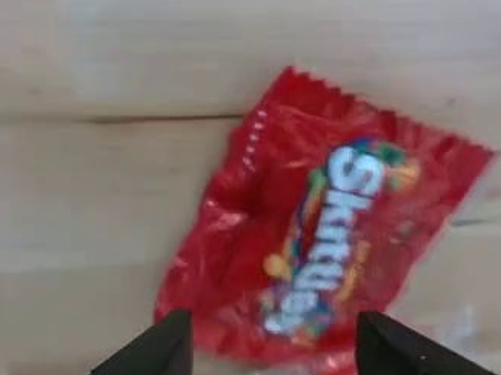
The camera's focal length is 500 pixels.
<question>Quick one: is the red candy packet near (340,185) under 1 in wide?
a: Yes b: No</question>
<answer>b</answer>
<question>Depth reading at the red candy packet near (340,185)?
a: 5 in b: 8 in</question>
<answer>a</answer>
